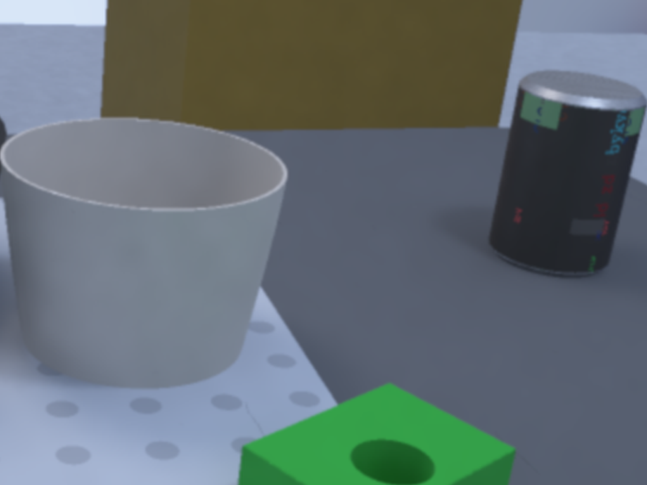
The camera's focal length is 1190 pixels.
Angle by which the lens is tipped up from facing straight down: 69 deg
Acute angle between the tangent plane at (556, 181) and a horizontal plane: 90 deg
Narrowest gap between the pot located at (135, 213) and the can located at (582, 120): 193 millimetres
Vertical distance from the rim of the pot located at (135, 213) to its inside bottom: 88 millimetres
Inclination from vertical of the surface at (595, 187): 0 deg
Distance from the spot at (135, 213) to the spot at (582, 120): 307 millimetres
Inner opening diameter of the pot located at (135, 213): 130 millimetres
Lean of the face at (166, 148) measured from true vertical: 6 deg
